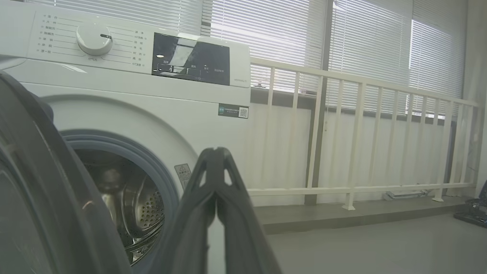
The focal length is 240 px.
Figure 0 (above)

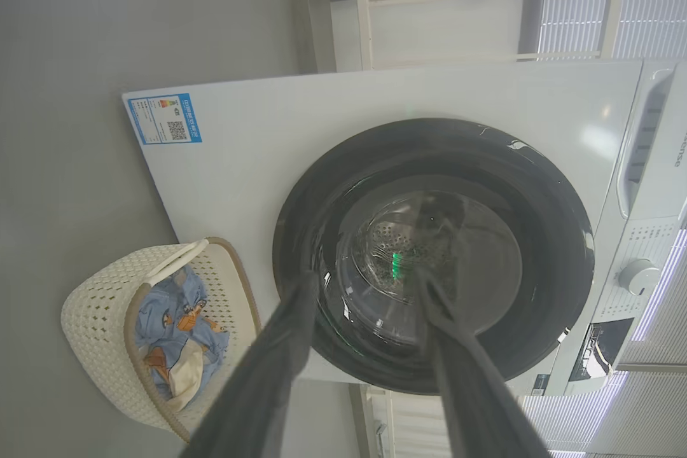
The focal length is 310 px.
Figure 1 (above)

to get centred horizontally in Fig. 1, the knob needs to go left.
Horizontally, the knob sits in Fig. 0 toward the left.
